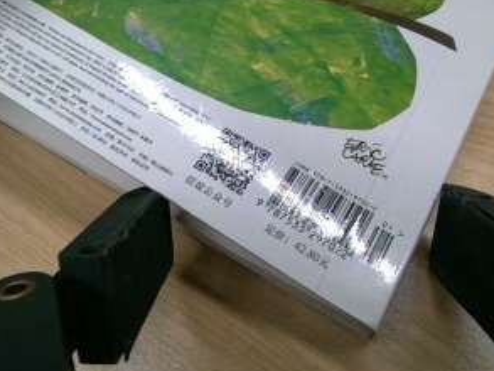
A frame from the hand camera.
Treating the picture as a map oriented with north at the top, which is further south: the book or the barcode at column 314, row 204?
The barcode
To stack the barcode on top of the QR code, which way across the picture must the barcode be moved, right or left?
Left
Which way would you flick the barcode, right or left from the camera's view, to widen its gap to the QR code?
Right
